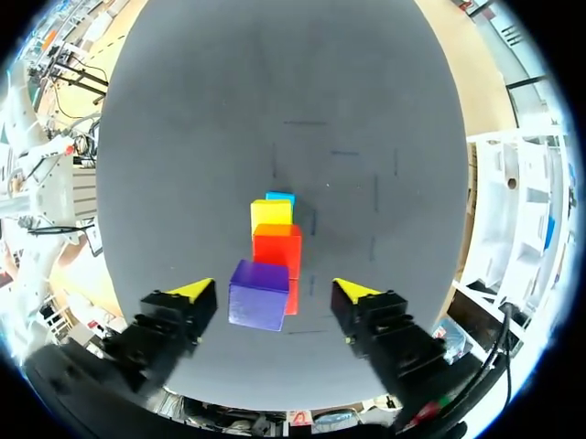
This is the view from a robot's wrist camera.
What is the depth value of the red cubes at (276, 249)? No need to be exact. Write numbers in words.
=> Twelve centimetres.
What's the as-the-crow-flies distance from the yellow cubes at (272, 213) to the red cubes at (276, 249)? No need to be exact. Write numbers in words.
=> Three centimetres.
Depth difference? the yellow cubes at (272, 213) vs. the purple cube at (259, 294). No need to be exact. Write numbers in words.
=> Five centimetres.
